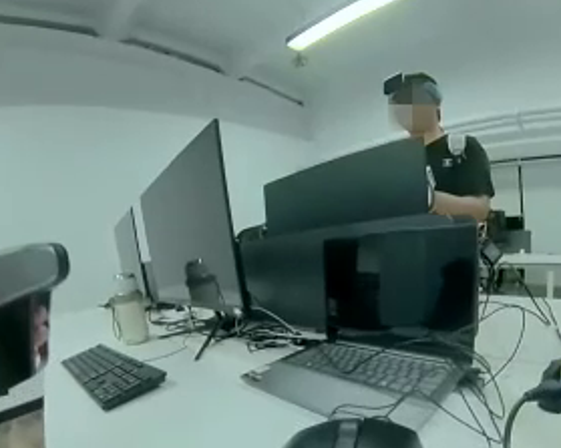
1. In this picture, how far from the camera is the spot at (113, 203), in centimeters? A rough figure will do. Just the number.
290
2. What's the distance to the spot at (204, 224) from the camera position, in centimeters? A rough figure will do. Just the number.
66
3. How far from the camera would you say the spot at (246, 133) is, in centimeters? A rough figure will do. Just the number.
432
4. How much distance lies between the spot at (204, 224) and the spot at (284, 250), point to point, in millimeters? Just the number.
216
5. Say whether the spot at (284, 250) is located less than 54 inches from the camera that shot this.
Yes
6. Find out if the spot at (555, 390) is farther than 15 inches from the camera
No
